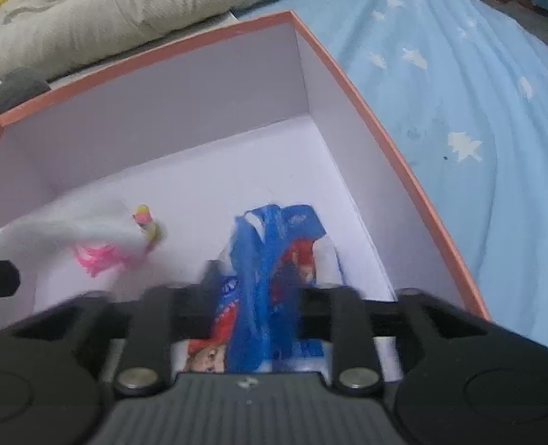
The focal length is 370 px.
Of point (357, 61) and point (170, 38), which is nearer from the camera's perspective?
point (357, 61)

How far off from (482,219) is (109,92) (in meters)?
0.336

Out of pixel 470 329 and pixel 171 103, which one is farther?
pixel 171 103

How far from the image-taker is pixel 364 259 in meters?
0.269

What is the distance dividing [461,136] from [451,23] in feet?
0.787

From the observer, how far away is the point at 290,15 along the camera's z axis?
11.13 inches

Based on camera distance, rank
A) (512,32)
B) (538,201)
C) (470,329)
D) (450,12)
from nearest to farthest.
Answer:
(470,329), (538,201), (512,32), (450,12)

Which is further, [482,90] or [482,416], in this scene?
[482,90]

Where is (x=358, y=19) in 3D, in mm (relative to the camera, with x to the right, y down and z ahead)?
(124, -282, 466)

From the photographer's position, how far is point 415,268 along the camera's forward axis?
0.183 m

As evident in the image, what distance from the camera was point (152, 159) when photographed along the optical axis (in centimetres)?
37.3

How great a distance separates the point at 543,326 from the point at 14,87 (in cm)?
57.3

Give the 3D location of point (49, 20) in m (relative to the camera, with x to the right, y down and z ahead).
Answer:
(-0.368, -0.323, 0.472)

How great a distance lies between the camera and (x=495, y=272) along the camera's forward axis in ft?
0.793

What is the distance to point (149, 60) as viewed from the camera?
0.289 meters

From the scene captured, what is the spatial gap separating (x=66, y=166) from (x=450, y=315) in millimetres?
380

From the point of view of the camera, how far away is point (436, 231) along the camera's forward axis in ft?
0.475

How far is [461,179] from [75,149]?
0.365m

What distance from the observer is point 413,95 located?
365 millimetres

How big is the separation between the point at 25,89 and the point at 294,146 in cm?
33.4

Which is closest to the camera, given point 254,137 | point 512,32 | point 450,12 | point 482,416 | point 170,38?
point 482,416

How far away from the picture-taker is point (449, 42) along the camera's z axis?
1.337 feet

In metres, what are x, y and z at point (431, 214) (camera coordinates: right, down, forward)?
(0.065, -0.002, 0.145)
